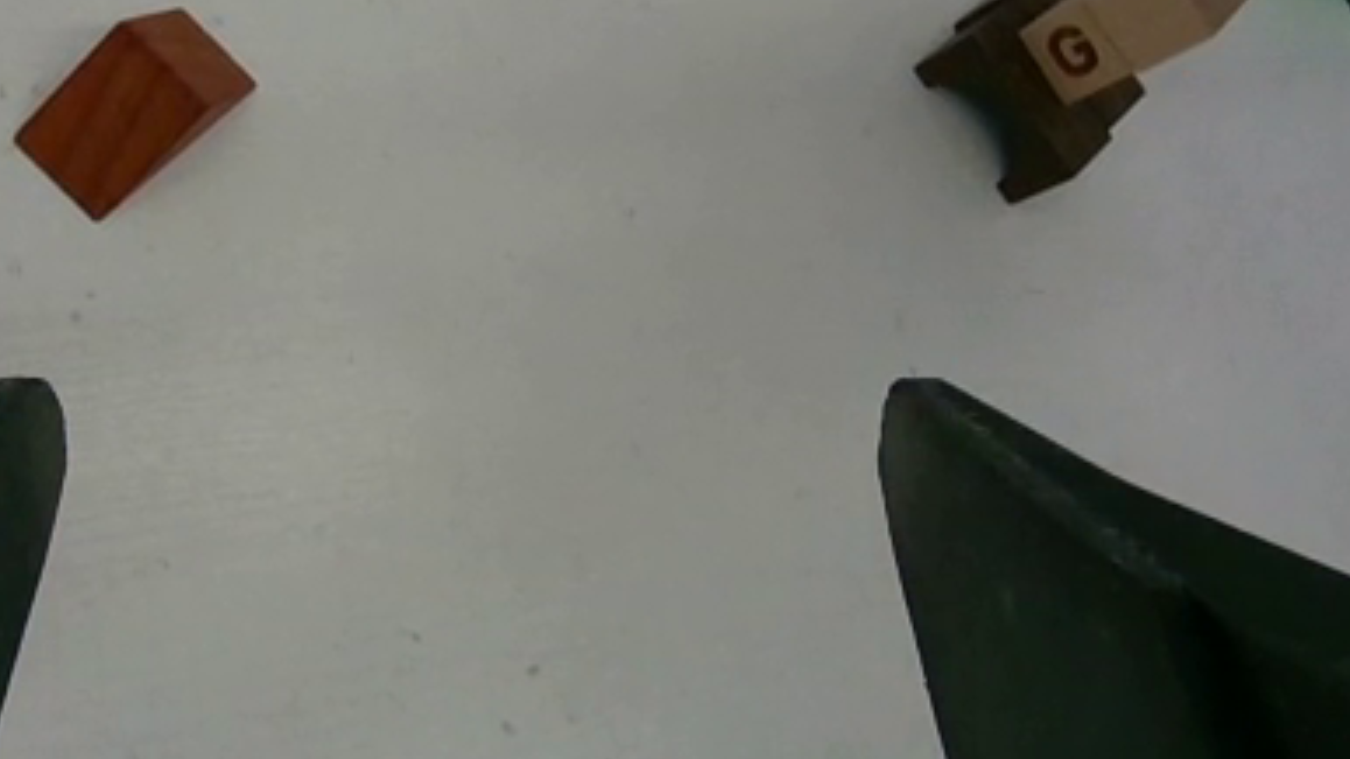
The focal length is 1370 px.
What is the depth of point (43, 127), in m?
0.34
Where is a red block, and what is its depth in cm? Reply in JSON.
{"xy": [134, 110], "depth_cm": 33.8}
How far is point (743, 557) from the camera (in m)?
0.39
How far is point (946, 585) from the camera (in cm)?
12.9
